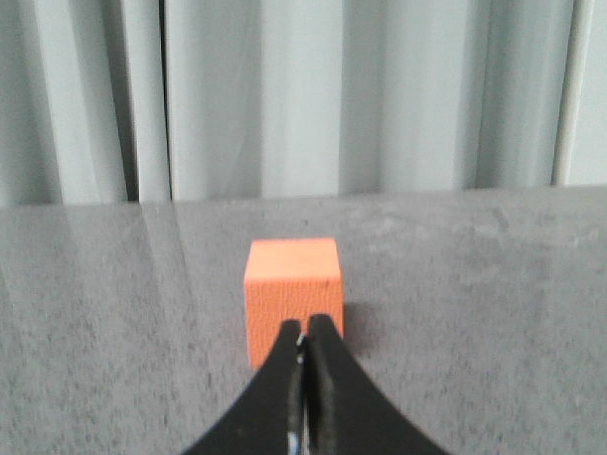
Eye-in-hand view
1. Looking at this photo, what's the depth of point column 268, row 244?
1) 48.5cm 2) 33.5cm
2
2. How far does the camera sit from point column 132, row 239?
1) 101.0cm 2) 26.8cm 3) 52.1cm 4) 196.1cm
3
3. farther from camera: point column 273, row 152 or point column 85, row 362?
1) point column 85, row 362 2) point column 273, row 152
2
